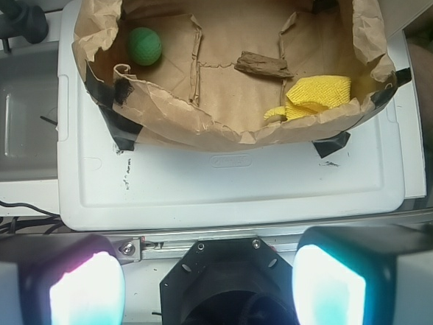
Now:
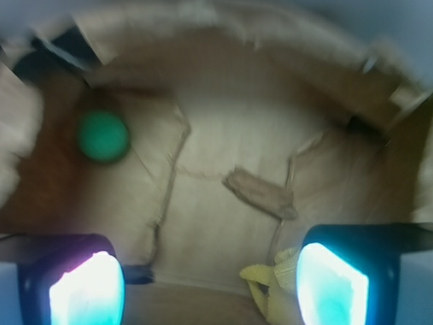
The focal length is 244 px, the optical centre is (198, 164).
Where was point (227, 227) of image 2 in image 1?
[245, 97]
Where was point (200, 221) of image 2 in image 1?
[225, 97]
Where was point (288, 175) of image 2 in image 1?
[280, 52]
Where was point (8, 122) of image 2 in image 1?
[106, 1]
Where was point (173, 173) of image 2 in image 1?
[198, 67]
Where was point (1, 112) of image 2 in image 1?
out of view
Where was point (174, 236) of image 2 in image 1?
[209, 111]
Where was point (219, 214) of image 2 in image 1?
[238, 89]
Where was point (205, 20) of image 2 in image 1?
out of view
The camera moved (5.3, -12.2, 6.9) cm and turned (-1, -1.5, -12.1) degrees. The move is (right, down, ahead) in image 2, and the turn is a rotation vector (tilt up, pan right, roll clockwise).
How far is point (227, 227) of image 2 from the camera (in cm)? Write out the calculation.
Same point in image 1: (245, 97)
Lens distortion: small
With the camera's turn undone = (245, 97) rotated by (1, 1.5, 12.1) degrees = (265, 104)
Parallax in y = 104 - 227 = -123 px
Pixels from centre = 104 - 164 = -60 px
Depth = (focal length * move down - pixels from centre * move ahead) / parallax = (244 * (-12.2) - (-60) * 6.9) / (-123) = (-2976.8 - (-414)) / (-123) = -2562.8 / (-123) = 20.8 cm
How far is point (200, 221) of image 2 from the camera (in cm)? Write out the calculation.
Same point in image 1: (225, 97)
Lens distortion: small
With the camera's turn undone = (225, 97) rotated by (1, 1.5, 12.1) degrees = (246, 100)
Parallax in y = 100 - 221 = -121 px
Pixels from centre = 100 - 164 = -64 px
Depth = (focal length * move down - pixels from centre * move ahead) / parallax = (244 * (-12.2) - (-64) * 6.9) / (-121) = (-2976.8 - (-441.6)) / (-121) = -2535.2 / (-121) = 21.0 cm
